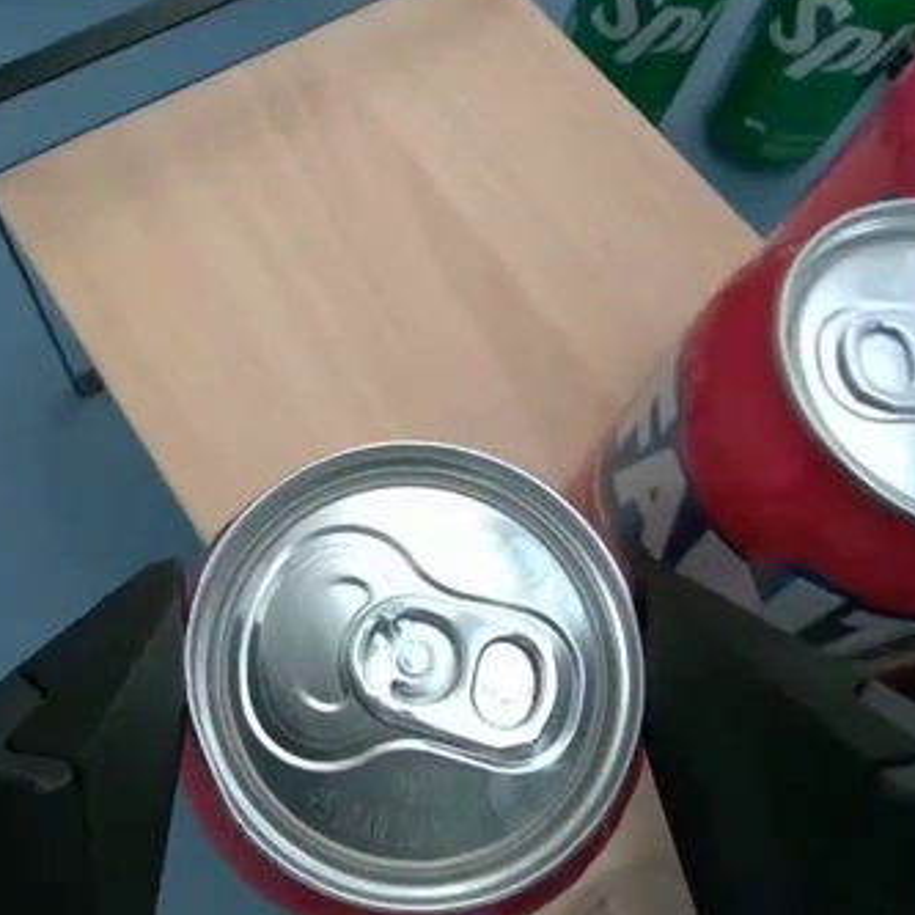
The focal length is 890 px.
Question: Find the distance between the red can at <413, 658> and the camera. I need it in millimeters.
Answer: 97 millimeters.

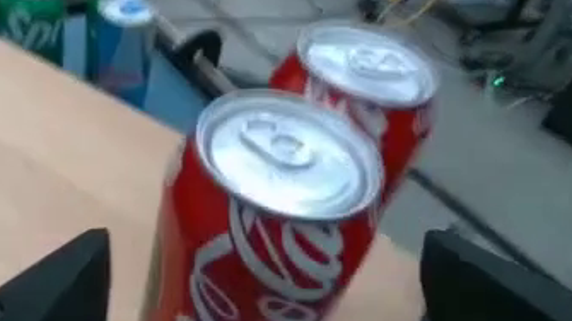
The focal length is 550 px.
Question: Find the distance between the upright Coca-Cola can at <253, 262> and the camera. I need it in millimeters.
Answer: 142 millimeters.

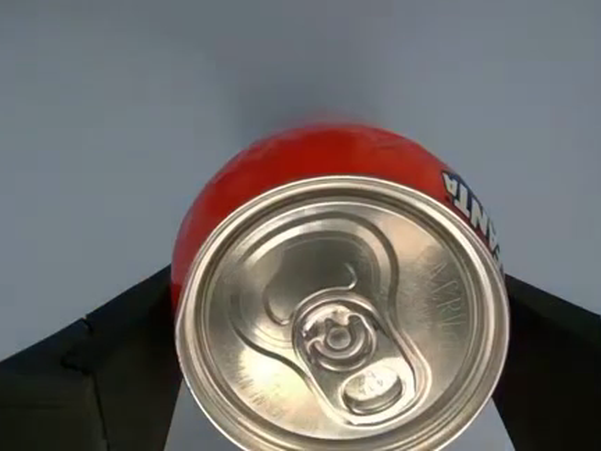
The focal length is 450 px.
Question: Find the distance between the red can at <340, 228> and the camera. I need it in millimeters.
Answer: 77 millimeters.

